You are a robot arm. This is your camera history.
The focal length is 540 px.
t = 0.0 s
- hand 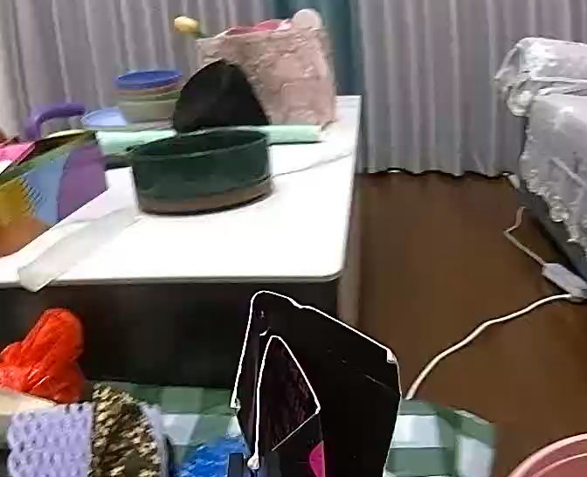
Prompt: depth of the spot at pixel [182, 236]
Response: 44.1cm

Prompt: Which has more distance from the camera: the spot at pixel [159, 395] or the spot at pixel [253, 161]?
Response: the spot at pixel [253, 161]

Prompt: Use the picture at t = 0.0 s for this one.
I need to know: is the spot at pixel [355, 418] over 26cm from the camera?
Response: no

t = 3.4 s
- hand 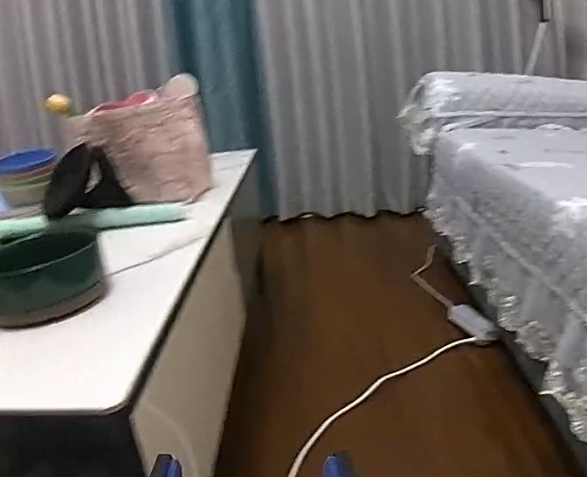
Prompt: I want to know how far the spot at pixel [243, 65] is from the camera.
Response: 204.7cm

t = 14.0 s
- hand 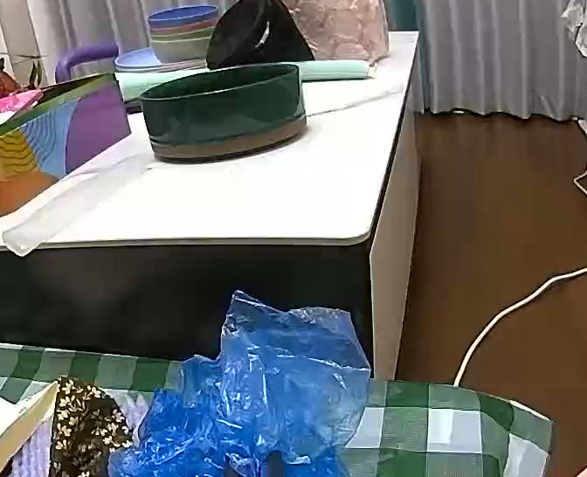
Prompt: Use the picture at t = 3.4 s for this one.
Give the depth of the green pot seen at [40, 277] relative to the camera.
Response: 45.7cm

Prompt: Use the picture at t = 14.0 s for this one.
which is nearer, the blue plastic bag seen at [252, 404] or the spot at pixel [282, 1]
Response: the blue plastic bag seen at [252, 404]

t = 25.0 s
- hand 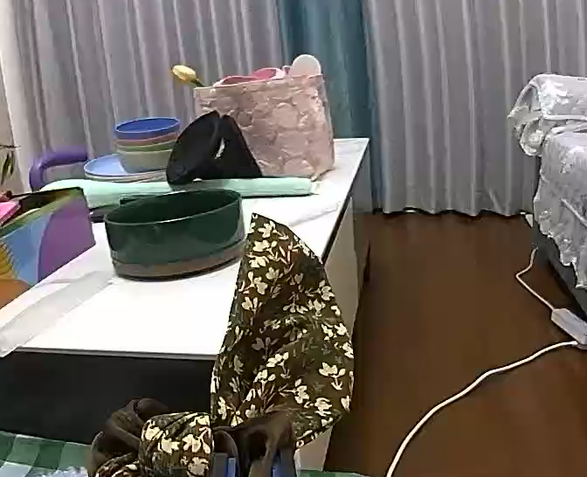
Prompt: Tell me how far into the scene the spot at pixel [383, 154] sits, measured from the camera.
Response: 216.1cm

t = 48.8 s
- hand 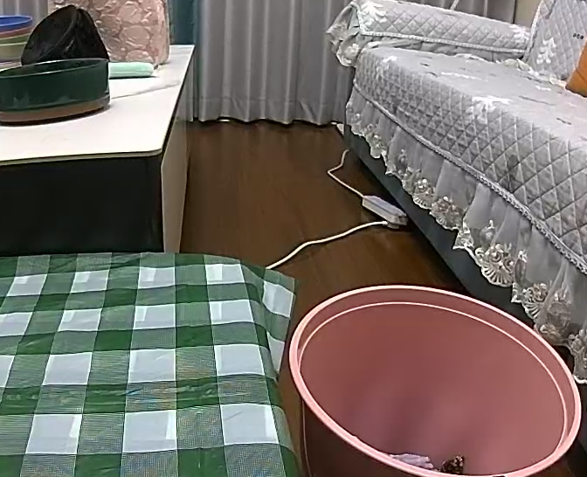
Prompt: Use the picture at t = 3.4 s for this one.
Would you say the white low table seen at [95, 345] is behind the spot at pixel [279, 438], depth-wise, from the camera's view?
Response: no

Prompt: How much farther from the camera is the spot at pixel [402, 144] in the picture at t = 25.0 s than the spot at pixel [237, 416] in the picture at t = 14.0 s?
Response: 202.3cm

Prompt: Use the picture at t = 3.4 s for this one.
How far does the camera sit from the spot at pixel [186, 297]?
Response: 53.9cm

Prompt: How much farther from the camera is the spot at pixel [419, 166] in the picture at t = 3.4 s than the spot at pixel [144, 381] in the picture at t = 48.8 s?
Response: 185.4cm

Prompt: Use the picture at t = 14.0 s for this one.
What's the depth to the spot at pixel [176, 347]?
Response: 35.2cm

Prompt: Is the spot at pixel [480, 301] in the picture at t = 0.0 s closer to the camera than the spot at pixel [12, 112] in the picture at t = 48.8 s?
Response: no

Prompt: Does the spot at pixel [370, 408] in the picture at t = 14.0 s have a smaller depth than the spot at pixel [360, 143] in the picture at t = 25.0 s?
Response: yes

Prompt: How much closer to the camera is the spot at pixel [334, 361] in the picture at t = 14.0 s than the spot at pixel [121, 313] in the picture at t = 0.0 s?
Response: 24.1cm

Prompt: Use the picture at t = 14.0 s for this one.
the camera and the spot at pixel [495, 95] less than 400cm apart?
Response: yes

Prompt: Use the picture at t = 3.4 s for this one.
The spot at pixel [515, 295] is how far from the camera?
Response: 94.6cm

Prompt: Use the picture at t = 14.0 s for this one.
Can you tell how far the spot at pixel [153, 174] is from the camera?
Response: 42.7cm

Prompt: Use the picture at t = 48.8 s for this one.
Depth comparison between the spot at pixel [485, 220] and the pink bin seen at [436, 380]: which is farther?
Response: the spot at pixel [485, 220]

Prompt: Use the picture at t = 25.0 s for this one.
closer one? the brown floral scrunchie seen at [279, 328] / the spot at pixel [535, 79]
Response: the brown floral scrunchie seen at [279, 328]

